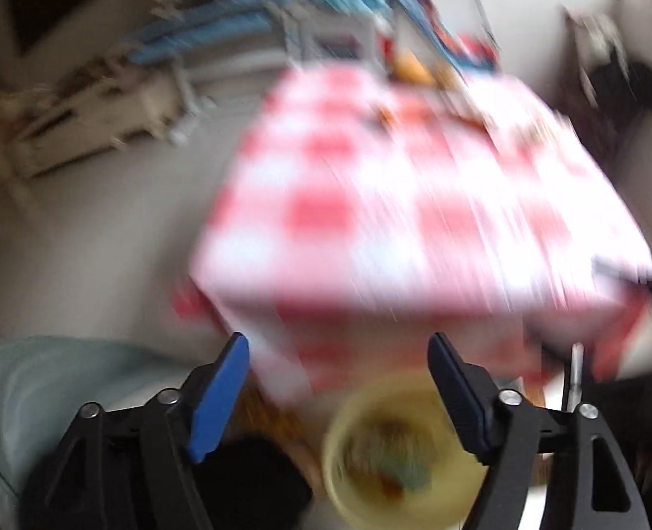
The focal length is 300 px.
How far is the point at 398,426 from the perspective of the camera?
0.466 meters

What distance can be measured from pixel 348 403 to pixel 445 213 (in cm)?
22.7

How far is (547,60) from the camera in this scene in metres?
0.873

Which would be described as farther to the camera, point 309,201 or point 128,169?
point 128,169

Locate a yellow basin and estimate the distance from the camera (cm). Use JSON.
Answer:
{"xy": [401, 458], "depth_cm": 40.6}

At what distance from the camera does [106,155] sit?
1.278 metres

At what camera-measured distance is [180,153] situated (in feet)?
3.751

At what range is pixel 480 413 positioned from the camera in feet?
0.211

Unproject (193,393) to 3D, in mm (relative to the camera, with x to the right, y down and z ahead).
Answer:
(-40, 39, 78)

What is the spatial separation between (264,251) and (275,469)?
23.6cm

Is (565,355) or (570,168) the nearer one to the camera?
(565,355)

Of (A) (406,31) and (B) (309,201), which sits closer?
(B) (309,201)

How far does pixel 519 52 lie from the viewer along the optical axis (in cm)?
89.4

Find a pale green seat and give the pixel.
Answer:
(62, 390)

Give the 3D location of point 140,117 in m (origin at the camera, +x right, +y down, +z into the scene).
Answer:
(-0.927, -0.720, 1.137)

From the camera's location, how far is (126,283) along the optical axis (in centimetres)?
75.7

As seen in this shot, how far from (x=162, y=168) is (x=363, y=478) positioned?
1.277 m

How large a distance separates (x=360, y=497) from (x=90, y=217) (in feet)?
4.429

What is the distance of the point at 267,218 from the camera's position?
0.255 m

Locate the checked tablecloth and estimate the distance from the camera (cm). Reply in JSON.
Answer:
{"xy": [411, 196], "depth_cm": 26.2}
